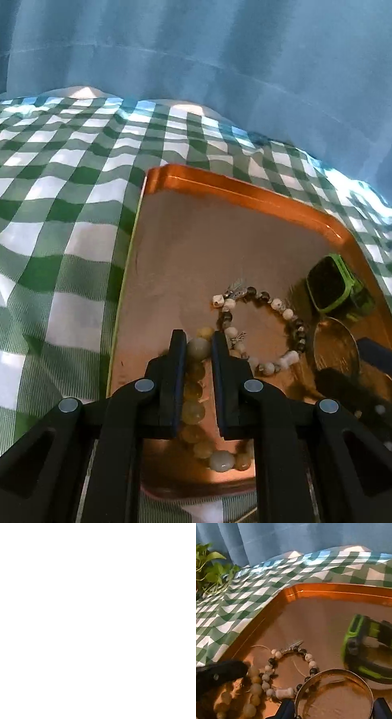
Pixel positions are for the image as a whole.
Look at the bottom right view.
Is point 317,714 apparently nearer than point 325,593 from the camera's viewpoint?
Yes

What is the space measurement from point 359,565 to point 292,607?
0.627ft

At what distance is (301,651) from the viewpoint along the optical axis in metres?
0.177

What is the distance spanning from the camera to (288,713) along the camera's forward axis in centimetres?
9.1

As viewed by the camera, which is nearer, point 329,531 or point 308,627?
point 308,627

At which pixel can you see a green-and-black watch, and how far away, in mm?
[378,653], 145 mm

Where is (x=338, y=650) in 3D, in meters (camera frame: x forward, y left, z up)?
(0.166, -0.045, -0.030)

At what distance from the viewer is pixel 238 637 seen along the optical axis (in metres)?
0.221

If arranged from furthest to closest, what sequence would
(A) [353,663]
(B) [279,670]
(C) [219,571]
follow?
(C) [219,571] > (B) [279,670] > (A) [353,663]

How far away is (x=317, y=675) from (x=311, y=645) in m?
0.052

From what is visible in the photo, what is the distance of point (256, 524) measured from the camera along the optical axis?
0.484 meters

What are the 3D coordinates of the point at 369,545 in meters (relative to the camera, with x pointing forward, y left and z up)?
(0.361, -0.173, 0.200)

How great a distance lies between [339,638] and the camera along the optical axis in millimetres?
179

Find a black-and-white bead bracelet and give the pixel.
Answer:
(288, 669)

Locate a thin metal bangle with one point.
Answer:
(335, 705)

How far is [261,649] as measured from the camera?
210mm

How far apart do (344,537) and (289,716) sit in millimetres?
468

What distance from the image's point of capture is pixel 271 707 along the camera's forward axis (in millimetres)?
138

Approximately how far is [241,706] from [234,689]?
2.3 cm

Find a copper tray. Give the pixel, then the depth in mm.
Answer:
(362, 589), 230 mm

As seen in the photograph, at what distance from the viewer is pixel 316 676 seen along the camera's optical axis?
13.8cm
